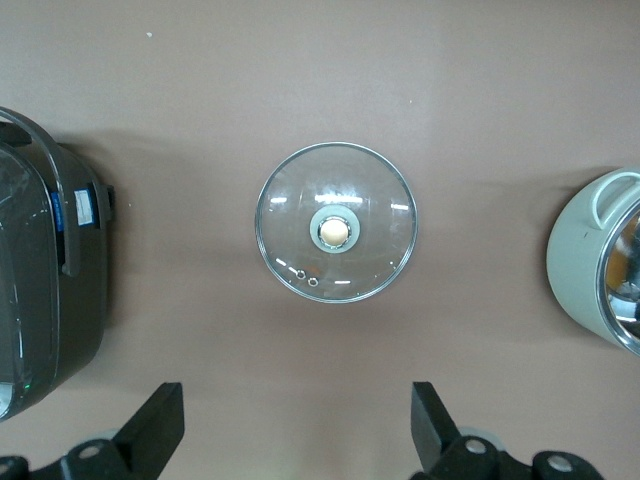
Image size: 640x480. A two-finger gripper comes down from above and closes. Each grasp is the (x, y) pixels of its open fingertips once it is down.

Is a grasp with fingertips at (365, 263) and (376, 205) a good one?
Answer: No

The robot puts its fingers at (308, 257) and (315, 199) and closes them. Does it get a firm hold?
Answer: No

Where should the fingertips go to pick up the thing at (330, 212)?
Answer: [[326, 202], [343, 260]]

